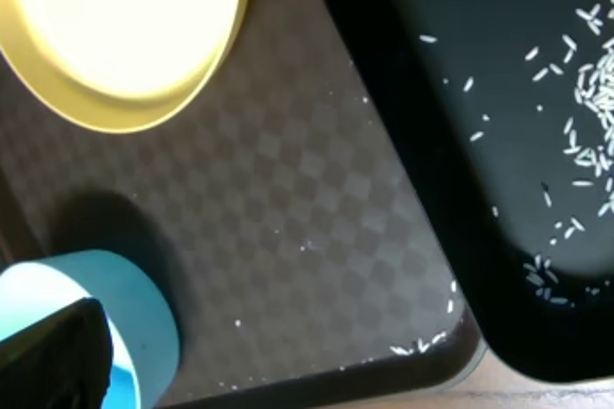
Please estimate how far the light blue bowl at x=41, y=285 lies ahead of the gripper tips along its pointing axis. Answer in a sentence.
For the fingertips to be even with the light blue bowl at x=41, y=285, the arm must advance 18.3 centimeters.
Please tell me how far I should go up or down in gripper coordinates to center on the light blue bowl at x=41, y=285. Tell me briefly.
It's 13.4 centimeters down.
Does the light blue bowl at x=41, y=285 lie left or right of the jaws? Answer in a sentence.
Aligning the TCP with the light blue bowl at x=41, y=285 requires a shift to the left.
